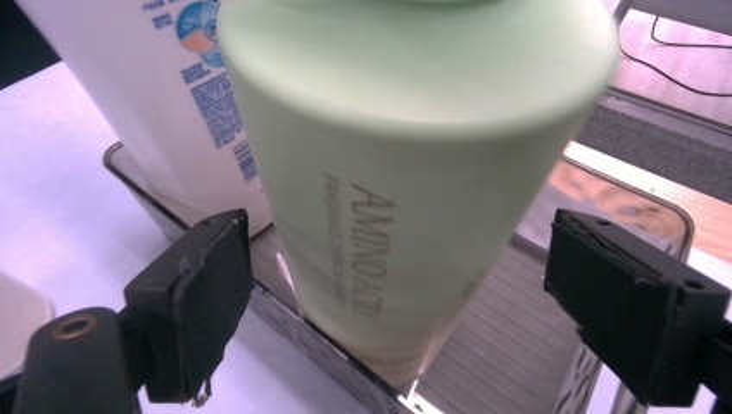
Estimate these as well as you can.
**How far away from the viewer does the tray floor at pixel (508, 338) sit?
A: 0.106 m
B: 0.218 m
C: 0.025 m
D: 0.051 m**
B

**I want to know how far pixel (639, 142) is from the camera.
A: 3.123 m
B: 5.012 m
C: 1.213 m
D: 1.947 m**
C

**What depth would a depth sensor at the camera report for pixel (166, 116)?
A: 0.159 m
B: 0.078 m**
A

